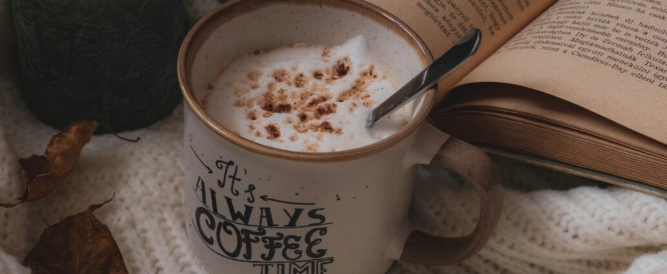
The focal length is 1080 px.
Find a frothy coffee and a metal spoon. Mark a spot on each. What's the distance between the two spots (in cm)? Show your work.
Frothy coffee: pixel (304, 98), depth ≈ 42.1 cm
Metal spoon: pixel (430, 75), depth ≈ 39.2 cm
Offset across the image ≈ 4.7 cm
Depth offset = 42.1 - 39.2 = 2.9 cm
Total distance = √(offset across the image² + depth offset²) = √(4.7² + 2.9²) = 5.5 cm
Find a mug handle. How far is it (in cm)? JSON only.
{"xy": [488, 206], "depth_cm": 40.2}
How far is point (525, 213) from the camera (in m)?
0.441
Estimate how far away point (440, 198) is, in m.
0.460
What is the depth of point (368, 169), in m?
0.384
